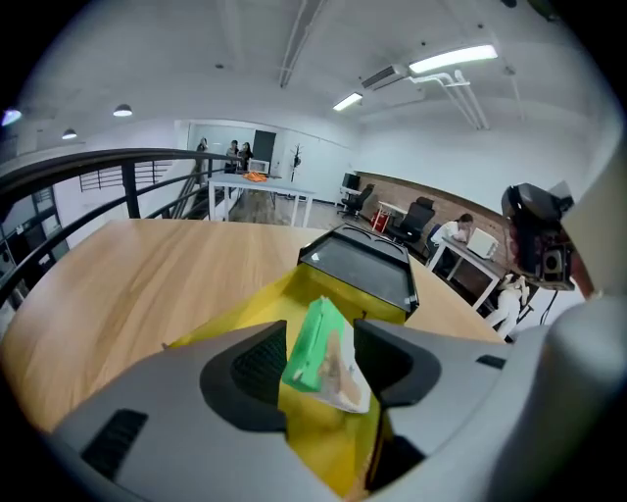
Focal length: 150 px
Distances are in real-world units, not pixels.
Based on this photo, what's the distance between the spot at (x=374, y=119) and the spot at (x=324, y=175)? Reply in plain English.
The distance is about 251 cm.

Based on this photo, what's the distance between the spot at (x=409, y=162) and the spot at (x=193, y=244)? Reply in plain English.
The distance is about 405 cm.

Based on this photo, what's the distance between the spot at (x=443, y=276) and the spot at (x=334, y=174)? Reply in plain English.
The distance is about 435 cm.

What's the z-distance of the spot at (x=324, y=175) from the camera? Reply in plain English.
Around 470 cm.

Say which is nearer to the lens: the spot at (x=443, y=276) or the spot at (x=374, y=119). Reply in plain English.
The spot at (x=443, y=276), I think.

